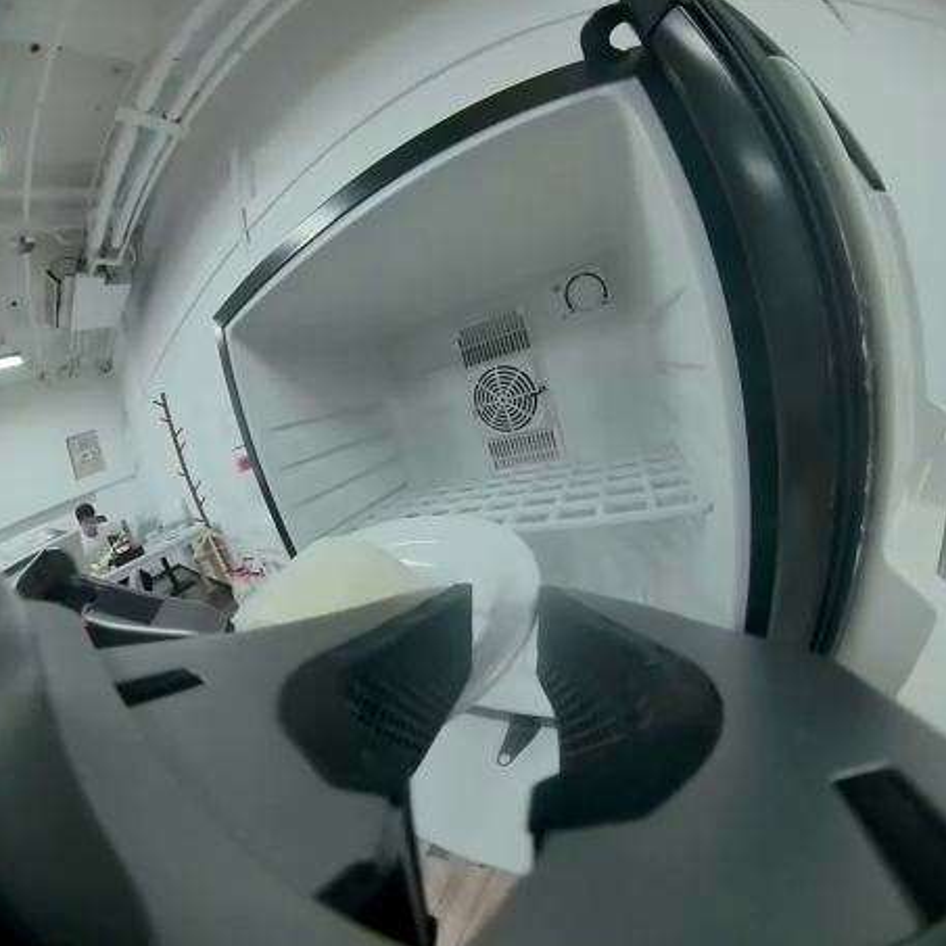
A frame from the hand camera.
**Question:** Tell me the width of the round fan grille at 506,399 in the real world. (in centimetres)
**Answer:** 8.0 centimetres

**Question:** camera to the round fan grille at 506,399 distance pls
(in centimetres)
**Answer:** 37.0 centimetres

